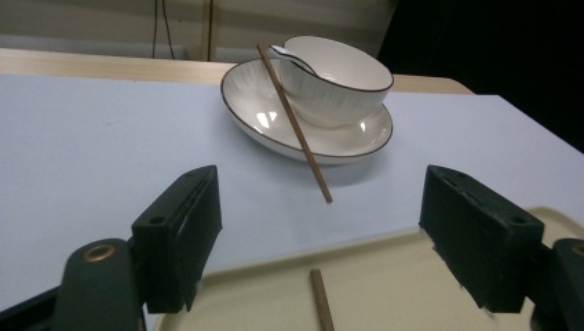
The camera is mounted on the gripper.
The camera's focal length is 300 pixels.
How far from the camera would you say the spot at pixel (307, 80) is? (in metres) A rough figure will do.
0.26 metres

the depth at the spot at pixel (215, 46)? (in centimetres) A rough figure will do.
145 centimetres

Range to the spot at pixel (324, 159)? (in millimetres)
255 millimetres

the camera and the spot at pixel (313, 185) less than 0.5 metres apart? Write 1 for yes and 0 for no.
1

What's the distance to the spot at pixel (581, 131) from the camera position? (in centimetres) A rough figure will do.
78 centimetres

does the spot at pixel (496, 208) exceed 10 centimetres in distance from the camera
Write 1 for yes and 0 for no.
0

